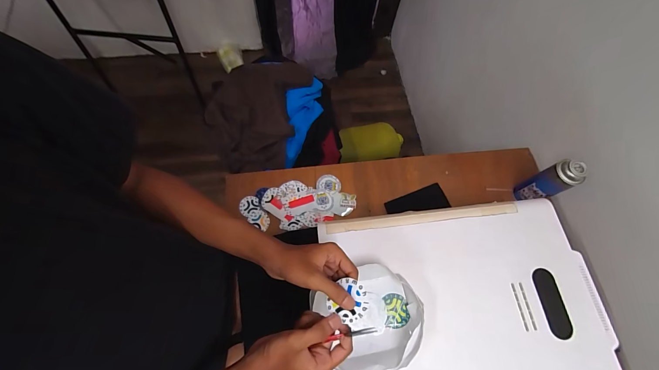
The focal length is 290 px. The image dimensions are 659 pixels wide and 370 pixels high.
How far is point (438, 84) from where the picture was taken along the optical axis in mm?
1659

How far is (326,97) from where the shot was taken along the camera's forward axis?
3.411 ft

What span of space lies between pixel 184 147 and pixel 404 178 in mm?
1440

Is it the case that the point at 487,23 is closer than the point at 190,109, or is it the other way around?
the point at 487,23

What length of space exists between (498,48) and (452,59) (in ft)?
0.726

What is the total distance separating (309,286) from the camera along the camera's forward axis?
370 mm

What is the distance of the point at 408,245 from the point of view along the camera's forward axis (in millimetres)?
574

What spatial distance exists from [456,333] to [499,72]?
1.368 meters

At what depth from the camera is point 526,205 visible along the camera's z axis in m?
0.612

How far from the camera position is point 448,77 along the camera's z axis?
1595mm

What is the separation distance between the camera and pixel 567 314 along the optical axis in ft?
1.730

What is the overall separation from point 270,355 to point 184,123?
1651 millimetres

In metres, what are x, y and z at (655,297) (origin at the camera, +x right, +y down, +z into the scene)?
(0.718, 0.249, 0.629)

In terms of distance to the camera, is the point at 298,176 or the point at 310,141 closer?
the point at 298,176

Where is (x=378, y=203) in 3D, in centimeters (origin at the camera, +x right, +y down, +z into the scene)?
(13.6, 5.1, 78.3)

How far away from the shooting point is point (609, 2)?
1.018 m

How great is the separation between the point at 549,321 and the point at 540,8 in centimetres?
119.5

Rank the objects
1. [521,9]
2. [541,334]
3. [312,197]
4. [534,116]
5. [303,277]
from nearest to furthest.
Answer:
[303,277] < [541,334] < [312,197] < [521,9] < [534,116]

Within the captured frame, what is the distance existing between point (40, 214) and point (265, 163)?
0.614m

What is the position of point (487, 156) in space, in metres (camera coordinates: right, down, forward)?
(0.463, -0.085, 0.839)

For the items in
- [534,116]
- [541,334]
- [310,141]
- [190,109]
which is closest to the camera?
[541,334]

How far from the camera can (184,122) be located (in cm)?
168.9

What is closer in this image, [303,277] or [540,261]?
[303,277]
